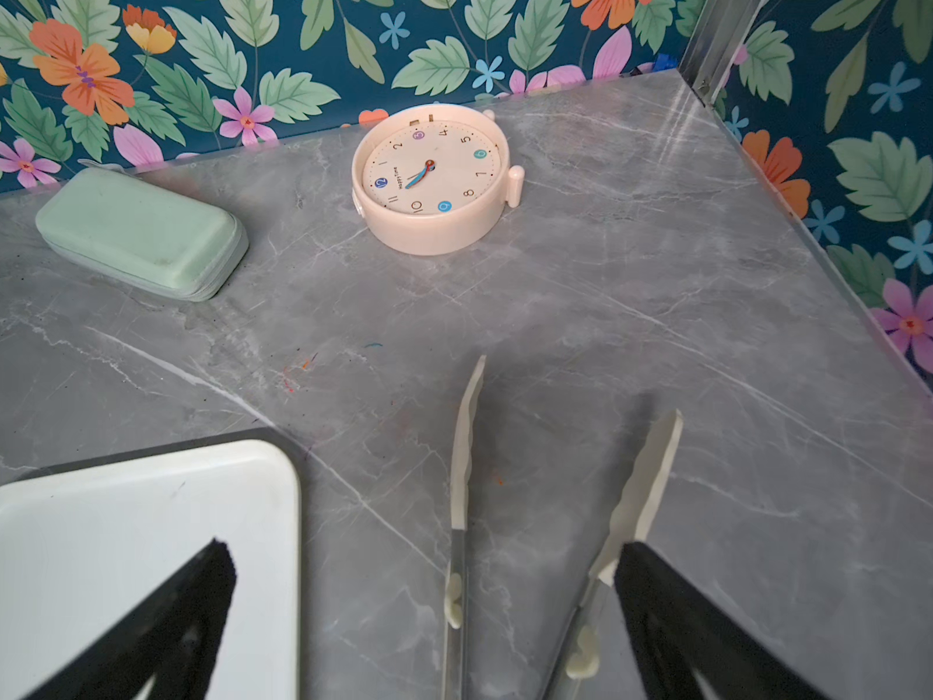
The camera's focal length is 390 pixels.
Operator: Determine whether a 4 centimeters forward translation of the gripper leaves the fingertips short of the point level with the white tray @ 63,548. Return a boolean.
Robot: True
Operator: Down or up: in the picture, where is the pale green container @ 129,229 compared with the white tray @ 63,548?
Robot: up
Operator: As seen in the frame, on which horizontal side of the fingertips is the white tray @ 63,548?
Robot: left
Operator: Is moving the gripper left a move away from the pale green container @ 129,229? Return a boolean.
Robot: False
